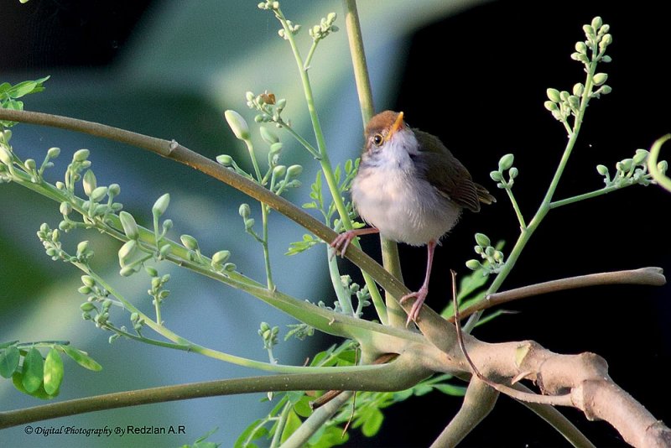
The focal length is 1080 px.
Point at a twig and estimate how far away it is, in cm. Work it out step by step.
Pixel: (569, 284)
Edges: (449, 318), (663, 271)
Size in pixels = sqrt((663 - 449)**2 + (318 - 271)**2) = 219 px
Real size ~ 7.1 cm
Distance = focal length * real size / size in pixels = 1080 * 7.1 / 219 = 35.0 cm
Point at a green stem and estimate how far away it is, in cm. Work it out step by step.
Pixel: (326, 160)
Edges: (278, 9), (382, 321)
Size in pixels = sqrt((382 - 278)**2 + (321 - 9)**2) = 329 px
Real size ~ 11.7 cm
Distance = focal length * real size / size in pixels = 1080 * 11.7 / 329 = 38.4 cm
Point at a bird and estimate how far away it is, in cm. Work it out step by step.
Pixel: (408, 191)
Edges: (397, 112), (415, 320)
Size in pixels = sqrt((415 - 397)**2 + (320 - 112)**2) = 209 px
Real size ~ 8.7 cm
Distance = focal length * real size / size in pixels = 1080 * 8.7 / 209 = 45.0 cm
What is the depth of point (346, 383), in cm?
34.2
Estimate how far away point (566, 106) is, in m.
0.366
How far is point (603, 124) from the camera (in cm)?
52.4
